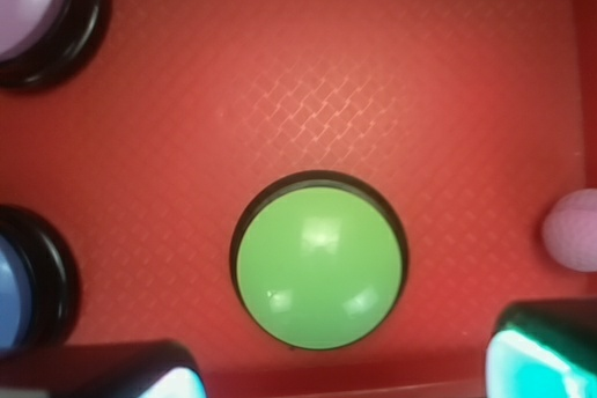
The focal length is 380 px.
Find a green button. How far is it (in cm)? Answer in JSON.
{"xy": [319, 258], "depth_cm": 15.9}
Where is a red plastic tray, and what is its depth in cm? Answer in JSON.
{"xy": [256, 64], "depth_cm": 18.9}
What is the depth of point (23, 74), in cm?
16.8
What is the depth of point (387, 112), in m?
0.19
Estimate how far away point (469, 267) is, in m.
0.20
